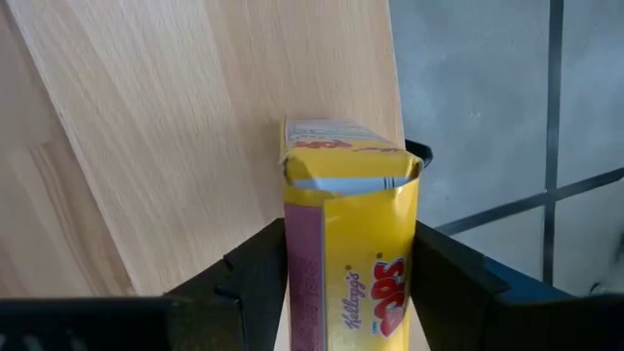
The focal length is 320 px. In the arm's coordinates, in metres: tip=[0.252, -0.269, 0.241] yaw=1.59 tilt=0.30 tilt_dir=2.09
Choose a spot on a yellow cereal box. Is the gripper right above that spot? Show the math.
Yellow cereal box: at (352, 254)
Where the gripper would land: (348, 230)
Error right in the image ≈ -0.008 m
Error up in the image ≈ 0.003 m
Image right, in the arm's axes = (cos(yaw), sin(yaw)) = (cos(1.59), sin(1.59)) = (-0.019, 1.000)
Image up, in the arm's axes = (-sin(yaw), cos(yaw)) = (-1.000, -0.019)
Move = error right · image right + error up · image up = -0.008 · (-0.019, 1.000) + 0.003 · (-1.000, -0.019) = (-0.003, -0.008) m
New position = tip + move = (0.252, -0.269) + (-0.003, -0.008) = (0.249, -0.277) m
Distance to move = √((-0.003)² + (-0.008)²) = 0.009 m
Lined up (within 0.02 m)? 0.009 < 0.02, so yes
